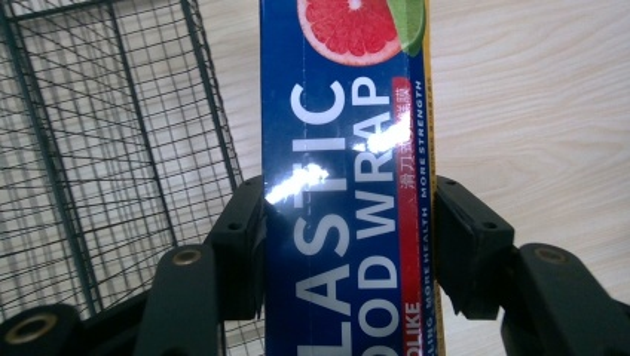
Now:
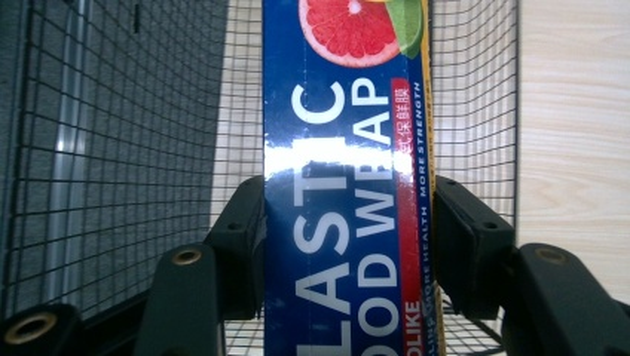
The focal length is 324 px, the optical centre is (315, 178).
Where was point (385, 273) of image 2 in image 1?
moved
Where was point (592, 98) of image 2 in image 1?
hidden
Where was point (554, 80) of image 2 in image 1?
hidden
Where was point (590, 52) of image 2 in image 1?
hidden
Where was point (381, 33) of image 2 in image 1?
moved
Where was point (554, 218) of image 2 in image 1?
hidden
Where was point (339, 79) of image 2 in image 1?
moved
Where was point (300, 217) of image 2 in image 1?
moved
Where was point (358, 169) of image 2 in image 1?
moved
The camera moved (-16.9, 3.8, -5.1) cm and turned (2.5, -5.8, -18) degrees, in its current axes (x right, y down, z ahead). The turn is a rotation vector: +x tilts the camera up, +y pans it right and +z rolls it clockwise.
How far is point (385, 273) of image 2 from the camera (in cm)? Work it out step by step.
In image 1: it moved, so can't triangulate
Depth by eye ≈ 7.7 cm
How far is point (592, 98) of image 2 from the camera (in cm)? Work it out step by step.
In image 1: hidden, so can't triangulate
Depth by eye ≈ 34.5 cm
